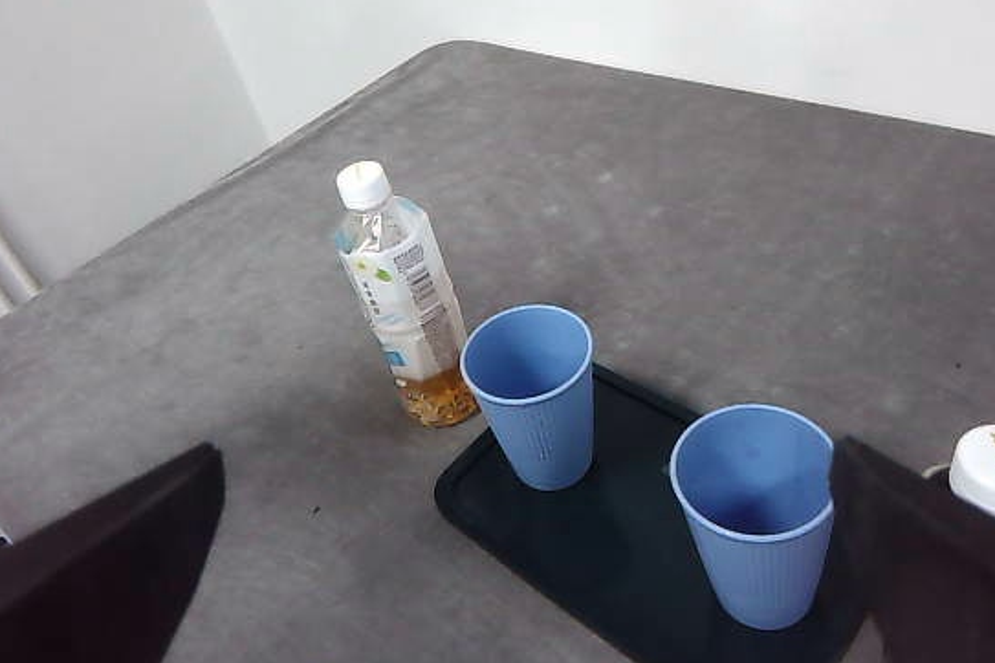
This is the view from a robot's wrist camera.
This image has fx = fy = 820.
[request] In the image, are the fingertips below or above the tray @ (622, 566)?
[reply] above
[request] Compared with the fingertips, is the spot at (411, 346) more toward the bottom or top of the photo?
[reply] top
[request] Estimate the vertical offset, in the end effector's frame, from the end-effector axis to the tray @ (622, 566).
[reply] 27.8 cm down
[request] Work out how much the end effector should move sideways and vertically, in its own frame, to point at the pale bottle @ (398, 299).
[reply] 8.3 cm left, 14.2 cm down
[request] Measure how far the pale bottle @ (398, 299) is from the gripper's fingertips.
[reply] 42.3 cm
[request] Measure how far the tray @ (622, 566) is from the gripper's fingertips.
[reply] 41.1 cm
